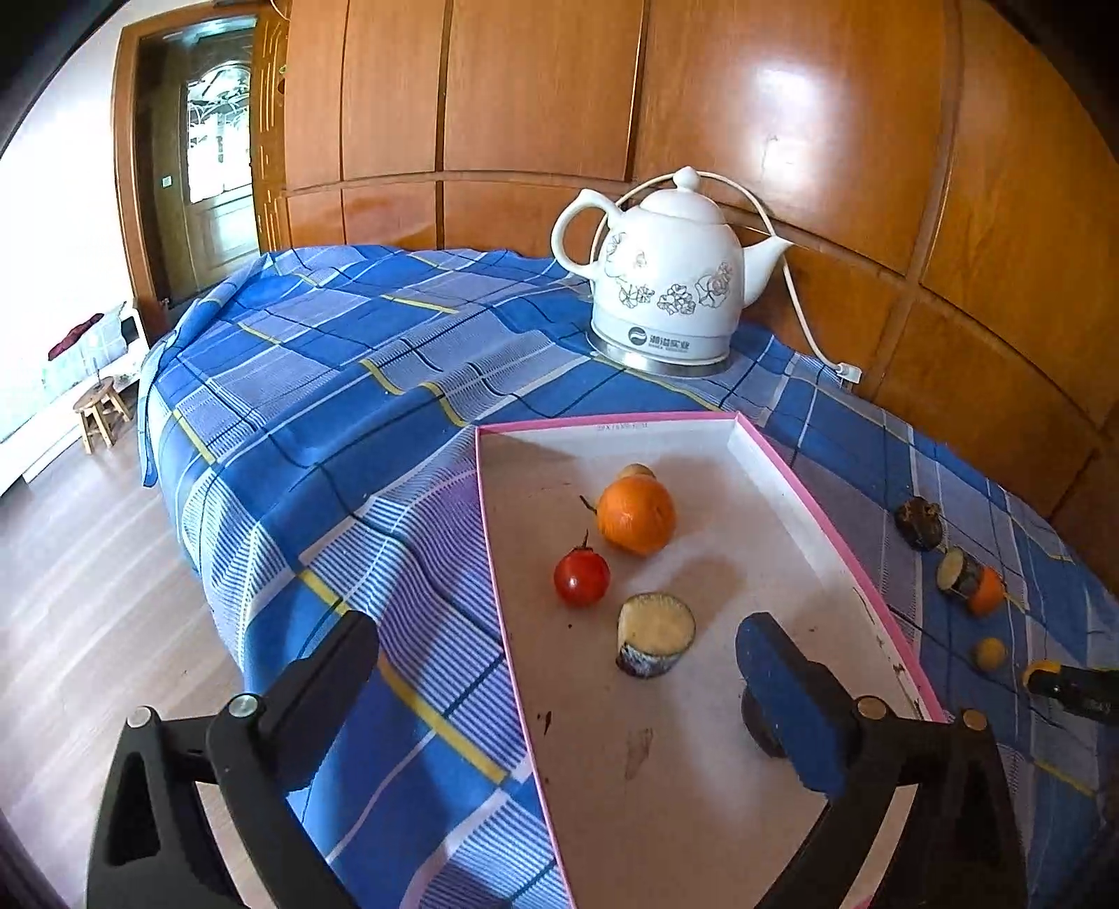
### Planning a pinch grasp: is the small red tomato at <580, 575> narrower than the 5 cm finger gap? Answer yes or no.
Yes

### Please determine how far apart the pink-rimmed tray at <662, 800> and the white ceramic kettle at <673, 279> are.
36.1 cm

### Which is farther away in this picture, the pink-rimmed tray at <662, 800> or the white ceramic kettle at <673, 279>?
The white ceramic kettle

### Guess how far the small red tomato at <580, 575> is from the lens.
18.7 cm

